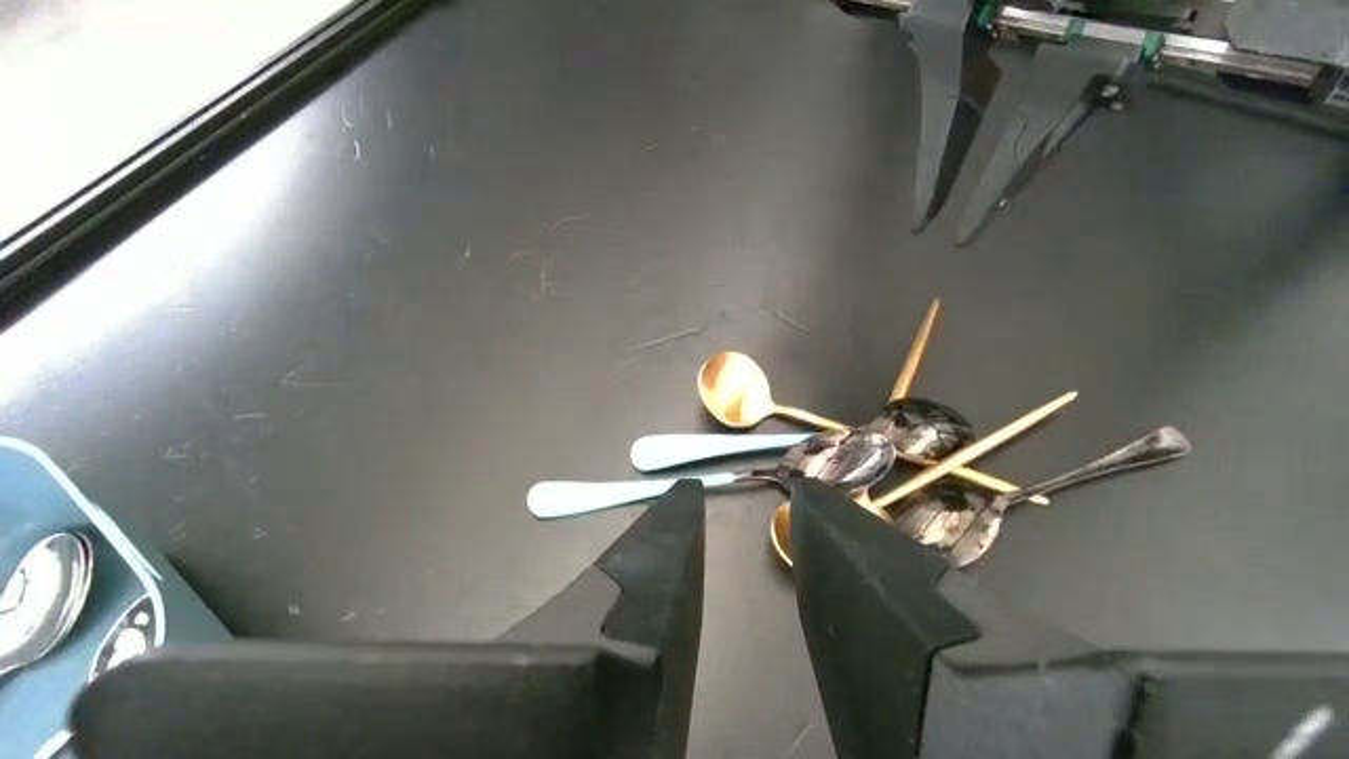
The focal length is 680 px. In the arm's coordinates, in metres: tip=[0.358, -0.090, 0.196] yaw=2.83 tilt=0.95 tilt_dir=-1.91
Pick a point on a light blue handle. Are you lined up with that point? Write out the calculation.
Light blue handle: pixel (662, 452)
Where the gripper would land if it went straight down: (685, 712)
Gap right in the picture ≈ -0.011 m
Gap up in the picture ≈ 0.115 m
Picture right, in the arm's axes = (cos(yaw), sin(yaw)) = (cos(2.83), sin(2.83)) = (-0.952, 0.307)
Picture up, in the arm's axes = (-sin(yaw), cos(yaw)) = (-0.307, -0.952)
Move = gap right × picture right + gap up × picture up = -0.011 × (-0.952, 0.307) + 0.115 × (-0.307, -0.952) = (-0.025, -0.113) m
New position = tip + move = (0.358, -0.090) + (-0.025, -0.113) = (0.333, -0.203) m
Length of the move = √((-0.025)² + (-0.113)²) = 0.116 m
Lined up (within 0.02 m)? 0.116 ≥ 0.02, so no
